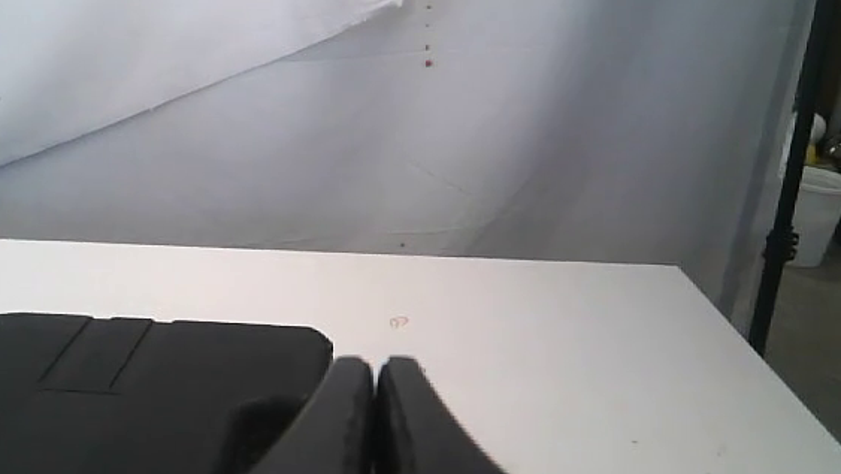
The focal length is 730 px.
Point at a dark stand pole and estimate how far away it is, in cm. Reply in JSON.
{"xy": [781, 238], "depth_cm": 94.4}
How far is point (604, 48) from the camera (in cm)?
92.7
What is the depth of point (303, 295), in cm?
62.7
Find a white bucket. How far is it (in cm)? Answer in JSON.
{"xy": [819, 208], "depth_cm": 241.9}
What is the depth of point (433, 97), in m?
0.944
